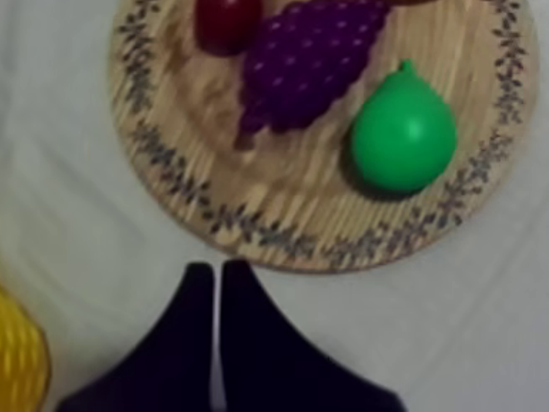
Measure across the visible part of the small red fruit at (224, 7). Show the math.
Real size ≈ 4.7 cm
Edges: (196, 7), (261, 7)
Apparent size = 261 - 196 = 65 px
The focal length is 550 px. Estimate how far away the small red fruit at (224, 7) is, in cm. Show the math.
Distance = focal length * real size / apparent size = 550 * 4.7 / 65 = 39.8 cm
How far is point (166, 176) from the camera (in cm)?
40.5
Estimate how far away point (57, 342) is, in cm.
41.0
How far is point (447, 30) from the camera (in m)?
0.380
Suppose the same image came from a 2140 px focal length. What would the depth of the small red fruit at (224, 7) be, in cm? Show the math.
Distance = focal length * real size / apparent size = 2140 * 4.7 / 65 = 154.7 cm
